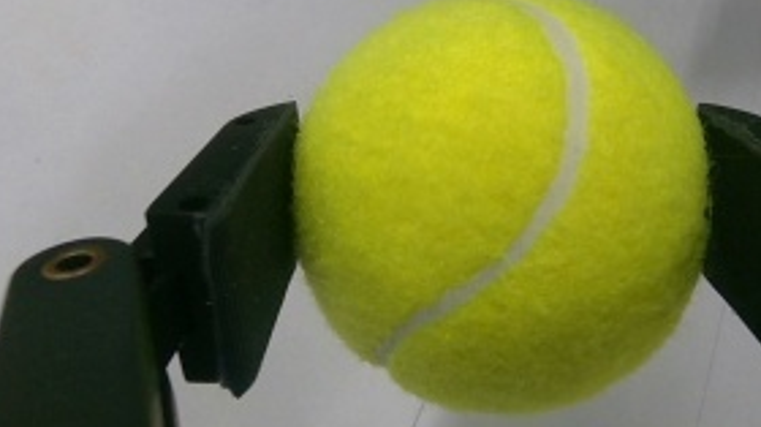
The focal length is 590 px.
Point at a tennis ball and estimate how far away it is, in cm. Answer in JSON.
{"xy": [501, 197], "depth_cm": 8.2}
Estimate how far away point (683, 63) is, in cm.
28.4
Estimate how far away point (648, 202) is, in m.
0.085
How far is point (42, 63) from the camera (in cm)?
26.8
